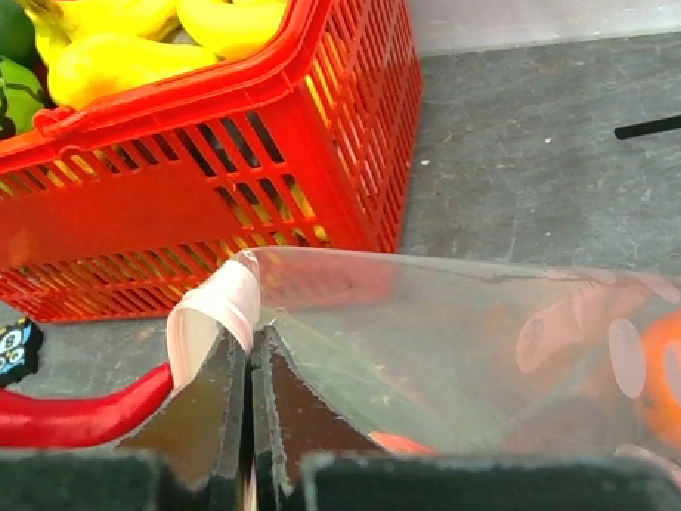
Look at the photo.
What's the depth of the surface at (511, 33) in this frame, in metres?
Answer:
Somewhere near 0.628 metres.
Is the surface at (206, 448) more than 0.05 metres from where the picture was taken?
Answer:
yep
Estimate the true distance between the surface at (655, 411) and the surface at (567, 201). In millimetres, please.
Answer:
192 millimetres
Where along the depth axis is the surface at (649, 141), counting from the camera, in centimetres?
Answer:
Its depth is about 49.4 centimetres.
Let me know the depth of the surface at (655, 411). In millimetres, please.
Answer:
Roughly 331 millimetres.
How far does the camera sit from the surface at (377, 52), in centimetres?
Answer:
I'd estimate 45.9 centimetres.
